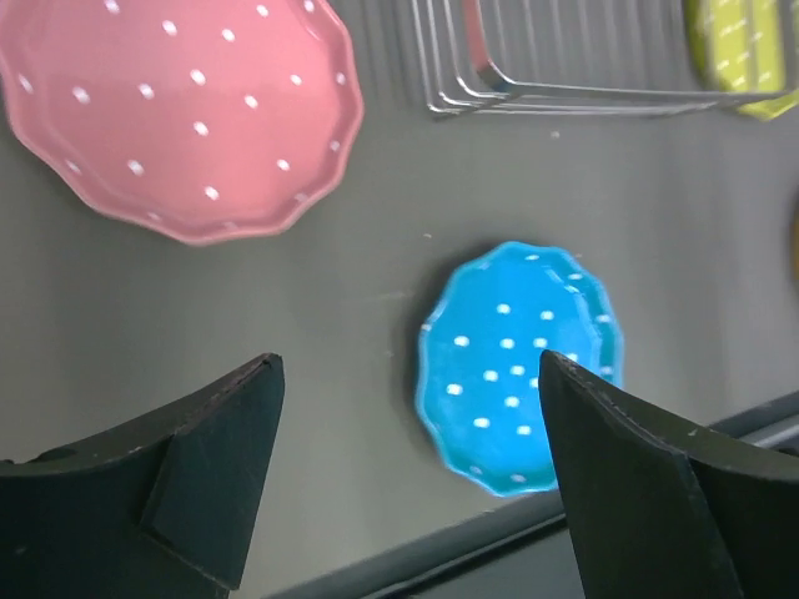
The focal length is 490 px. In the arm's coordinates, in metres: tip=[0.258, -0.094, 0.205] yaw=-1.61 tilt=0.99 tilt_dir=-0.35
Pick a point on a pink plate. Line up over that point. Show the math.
Pink plate: at (197, 119)
Where the gripper would land: (288, 342)
Gap right in the image ≈ -0.059 m
Gap up in the image ≈ 0.136 m
Image right, in the arm's axes = (cos(yaw), sin(yaw)) = (cos(-1.61), sin(-1.61)) = (-0.039, -0.999)
Image up, in the arm's axes = (-sin(yaw), cos(yaw)) = (0.999, -0.039)
Move = gap right × image right + gap up × image up = -0.059 × (-0.039, -0.999) + 0.136 × (0.999, -0.039) = (0.138, 0.054) m
Target = tip + move = (0.258, -0.094) + (0.138, 0.054) = (0.396, -0.040) m
Distance to move = √(0.138² + 0.054²) = 0.148 m
Lined up to begin with (within 0.02 m)? 0.148 ≥ 0.02, so no
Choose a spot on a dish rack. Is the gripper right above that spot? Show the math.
Dish rack: at (528, 56)
Where the gripper would land: (288, 342)
Gap right in the image ≈ 0.192 m
Gap up in the image ≈ 0.235 m
Image right, in the arm's axes = (cos(yaw), sin(yaw)) = (cos(-1.61), sin(-1.61)) = (-0.039, -0.999)
Image up, in the arm's axes = (-sin(yaw), cos(yaw)) = (0.999, -0.039)
Move = gap right × image right + gap up × image up = 0.192 × (-0.039, -0.999) + 0.235 × (0.999, -0.039) = (0.227, -0.201) m
Target = tip + move = (0.258, -0.094) + (0.227, -0.201) = (0.485, -0.295) m
Distance to move = √(0.227² + (-0.201)²) = 0.303 m
Lined up (within 0.02 m)? 0.303 ≥ 0.02, so no
